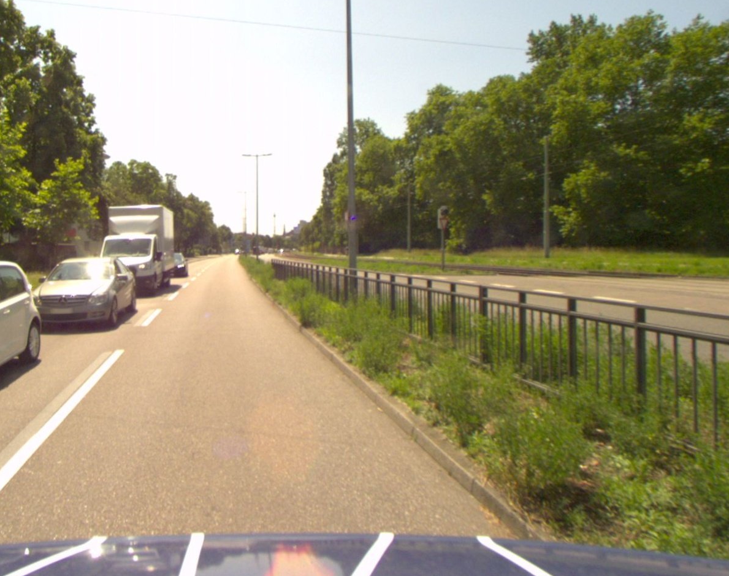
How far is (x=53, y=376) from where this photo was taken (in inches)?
265

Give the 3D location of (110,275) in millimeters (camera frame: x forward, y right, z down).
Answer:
(11963, -5904, -245)

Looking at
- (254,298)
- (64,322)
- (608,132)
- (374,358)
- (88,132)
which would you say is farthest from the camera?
(608,132)

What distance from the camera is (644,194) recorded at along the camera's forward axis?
6625 centimetres

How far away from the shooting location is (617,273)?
32.2 metres

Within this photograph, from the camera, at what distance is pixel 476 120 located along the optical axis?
67.1 m

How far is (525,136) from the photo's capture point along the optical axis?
231 ft

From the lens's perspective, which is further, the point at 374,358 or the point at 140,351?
the point at 140,351

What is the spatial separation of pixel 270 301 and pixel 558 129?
55.3 meters

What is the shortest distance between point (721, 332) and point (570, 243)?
5293 centimetres

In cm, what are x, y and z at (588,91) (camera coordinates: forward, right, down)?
(6456, 2102, -1999)

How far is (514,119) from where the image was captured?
8024cm

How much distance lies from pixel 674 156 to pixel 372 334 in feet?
190

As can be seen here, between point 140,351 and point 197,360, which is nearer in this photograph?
point 197,360

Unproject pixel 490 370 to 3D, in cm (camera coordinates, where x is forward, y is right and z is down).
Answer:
(649, 117, 84)

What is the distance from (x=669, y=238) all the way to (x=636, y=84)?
634 inches

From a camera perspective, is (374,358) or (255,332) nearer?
(374,358)

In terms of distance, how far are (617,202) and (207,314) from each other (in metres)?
56.2

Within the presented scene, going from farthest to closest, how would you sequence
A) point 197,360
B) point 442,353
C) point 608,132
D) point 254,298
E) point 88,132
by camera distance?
point 608,132 > point 88,132 > point 254,298 > point 197,360 > point 442,353

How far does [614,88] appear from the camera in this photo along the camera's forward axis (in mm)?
67216

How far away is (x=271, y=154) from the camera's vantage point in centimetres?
4192

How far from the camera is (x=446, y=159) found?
70561mm

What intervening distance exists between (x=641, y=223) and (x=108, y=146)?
47.4 m
